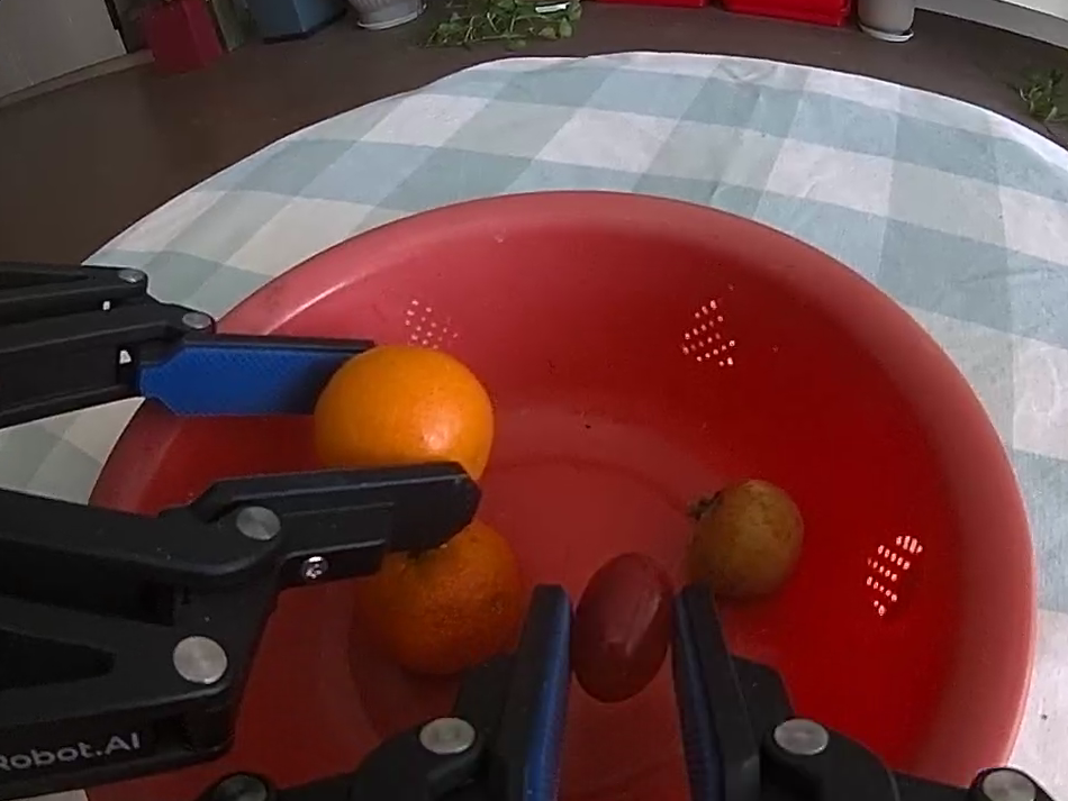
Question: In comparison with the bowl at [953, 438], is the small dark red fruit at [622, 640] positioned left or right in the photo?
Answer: left

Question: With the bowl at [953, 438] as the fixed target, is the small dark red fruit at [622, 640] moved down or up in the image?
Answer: up

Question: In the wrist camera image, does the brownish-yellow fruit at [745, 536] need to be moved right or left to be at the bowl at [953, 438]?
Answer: right

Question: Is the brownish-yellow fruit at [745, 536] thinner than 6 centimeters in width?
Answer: yes

